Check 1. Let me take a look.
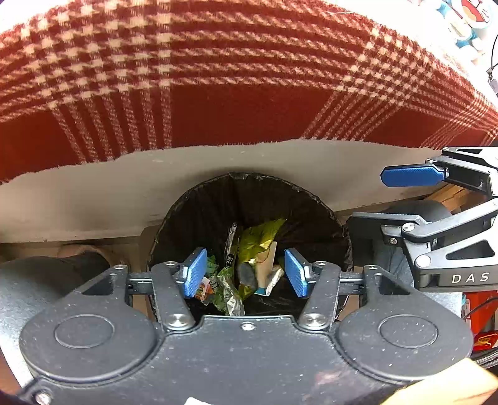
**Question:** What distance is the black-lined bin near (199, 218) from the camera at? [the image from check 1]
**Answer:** Roughly 35 cm.

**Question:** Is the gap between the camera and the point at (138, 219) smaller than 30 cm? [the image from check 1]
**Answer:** No.

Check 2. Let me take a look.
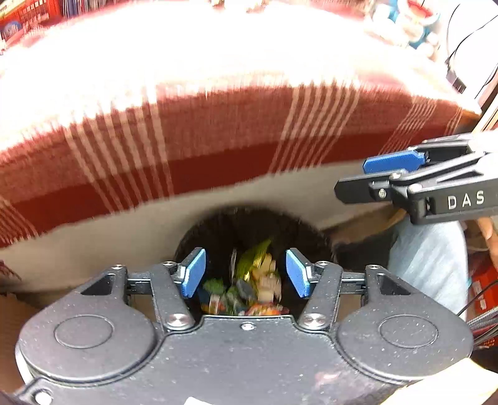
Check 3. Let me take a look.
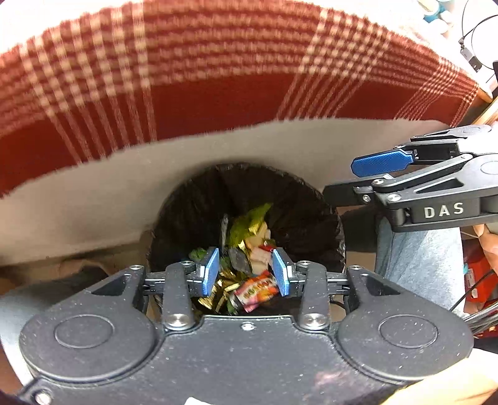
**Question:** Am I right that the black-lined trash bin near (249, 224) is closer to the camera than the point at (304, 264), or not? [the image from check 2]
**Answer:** No.

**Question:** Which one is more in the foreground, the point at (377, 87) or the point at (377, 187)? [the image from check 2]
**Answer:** The point at (377, 187).

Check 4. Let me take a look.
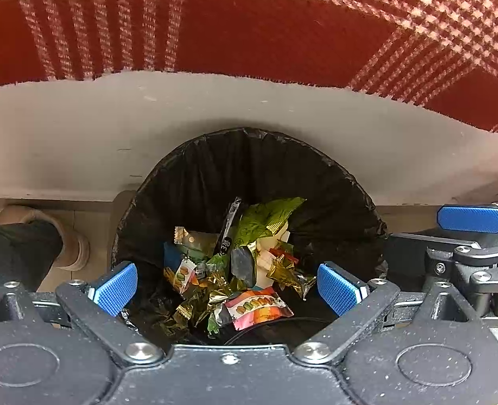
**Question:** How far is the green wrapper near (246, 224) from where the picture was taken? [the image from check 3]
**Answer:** Roughly 38 cm.

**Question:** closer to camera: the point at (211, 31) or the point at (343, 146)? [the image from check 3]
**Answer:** The point at (211, 31).

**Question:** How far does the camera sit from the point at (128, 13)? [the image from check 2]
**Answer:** Roughly 30 cm.

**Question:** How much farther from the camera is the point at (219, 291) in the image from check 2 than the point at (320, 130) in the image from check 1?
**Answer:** 22 cm.

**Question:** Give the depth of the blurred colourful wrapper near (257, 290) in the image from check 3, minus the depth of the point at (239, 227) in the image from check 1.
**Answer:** -6 cm.

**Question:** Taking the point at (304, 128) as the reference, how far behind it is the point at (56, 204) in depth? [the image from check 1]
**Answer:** Roughly 13 cm.

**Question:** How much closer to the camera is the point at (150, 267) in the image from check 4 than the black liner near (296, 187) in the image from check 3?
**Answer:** 7 cm.

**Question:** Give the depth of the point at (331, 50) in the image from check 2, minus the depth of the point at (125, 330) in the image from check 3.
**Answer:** 20 cm.

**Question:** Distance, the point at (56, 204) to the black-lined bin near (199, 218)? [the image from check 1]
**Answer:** Roughly 29 cm.

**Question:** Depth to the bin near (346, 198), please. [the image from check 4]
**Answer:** Roughly 36 cm.

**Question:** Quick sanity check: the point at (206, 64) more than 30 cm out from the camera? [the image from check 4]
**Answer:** No.

